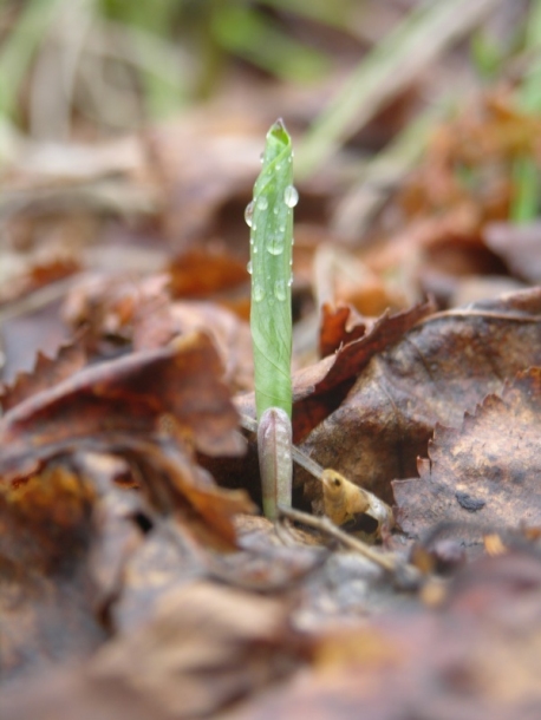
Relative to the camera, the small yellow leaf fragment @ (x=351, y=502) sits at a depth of 0.154 m.
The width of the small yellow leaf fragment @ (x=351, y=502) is 0.006 m.
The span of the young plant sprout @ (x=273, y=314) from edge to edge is 0.005 m.
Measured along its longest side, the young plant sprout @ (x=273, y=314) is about 0.049 m.
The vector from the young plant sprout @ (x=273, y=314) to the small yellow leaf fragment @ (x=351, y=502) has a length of 0.026 m.
